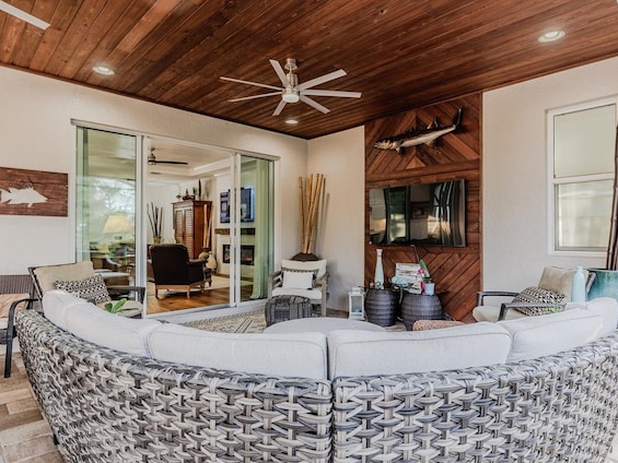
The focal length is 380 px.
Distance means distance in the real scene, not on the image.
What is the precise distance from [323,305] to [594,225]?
312 centimetres

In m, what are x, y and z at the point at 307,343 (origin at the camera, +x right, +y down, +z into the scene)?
(0.00, 0.33, 1.12)

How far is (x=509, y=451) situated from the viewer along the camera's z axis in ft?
3.75

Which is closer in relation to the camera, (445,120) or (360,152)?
(445,120)

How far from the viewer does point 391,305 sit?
467 centimetres

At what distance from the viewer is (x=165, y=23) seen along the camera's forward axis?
9.75 ft

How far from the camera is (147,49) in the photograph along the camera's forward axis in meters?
3.41

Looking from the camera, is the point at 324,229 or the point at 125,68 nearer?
the point at 125,68

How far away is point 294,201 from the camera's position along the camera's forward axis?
6.36m

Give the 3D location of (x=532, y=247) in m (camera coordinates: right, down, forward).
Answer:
(2.40, 0.17, 4.00)

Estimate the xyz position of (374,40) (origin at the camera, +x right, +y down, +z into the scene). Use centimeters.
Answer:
(56, -163, 321)

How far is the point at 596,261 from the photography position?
11.8 feet

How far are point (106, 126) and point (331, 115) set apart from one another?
9.23ft

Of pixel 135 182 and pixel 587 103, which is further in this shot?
pixel 135 182

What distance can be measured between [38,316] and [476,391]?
2.05 metres

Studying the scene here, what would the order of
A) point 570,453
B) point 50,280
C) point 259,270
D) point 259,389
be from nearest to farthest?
point 259,389 → point 570,453 → point 50,280 → point 259,270

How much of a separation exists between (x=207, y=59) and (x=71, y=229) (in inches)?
94.1

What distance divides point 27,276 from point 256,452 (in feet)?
12.3

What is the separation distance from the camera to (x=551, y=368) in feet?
3.94

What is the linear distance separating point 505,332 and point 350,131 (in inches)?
197

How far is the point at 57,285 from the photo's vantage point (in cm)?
339

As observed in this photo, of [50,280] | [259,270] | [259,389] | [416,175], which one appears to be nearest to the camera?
[259,389]

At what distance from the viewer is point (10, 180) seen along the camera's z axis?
3.79m
